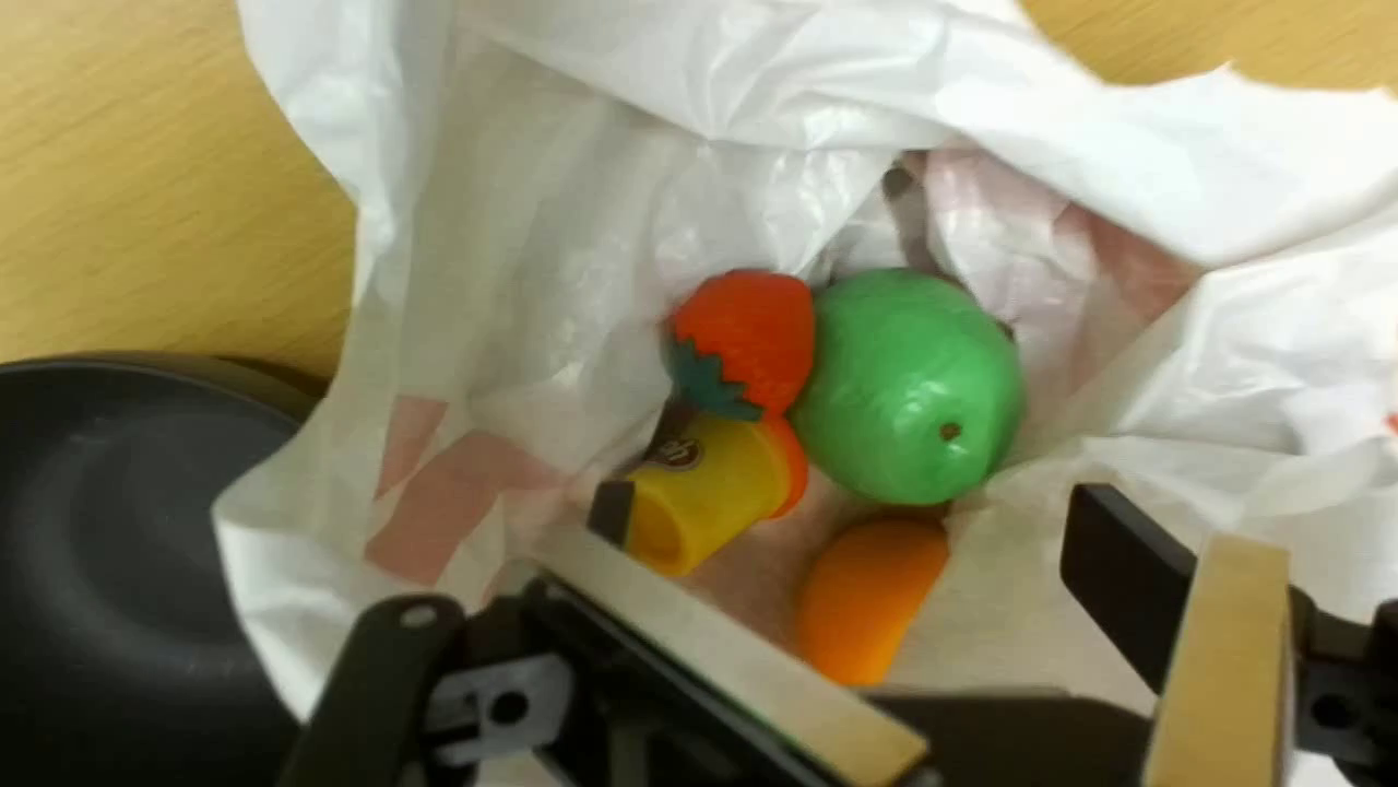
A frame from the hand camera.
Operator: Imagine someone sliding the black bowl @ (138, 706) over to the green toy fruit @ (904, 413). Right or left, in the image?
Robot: right
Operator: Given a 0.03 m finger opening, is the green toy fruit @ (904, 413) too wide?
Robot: yes
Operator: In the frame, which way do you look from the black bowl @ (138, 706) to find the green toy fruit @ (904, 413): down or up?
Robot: up
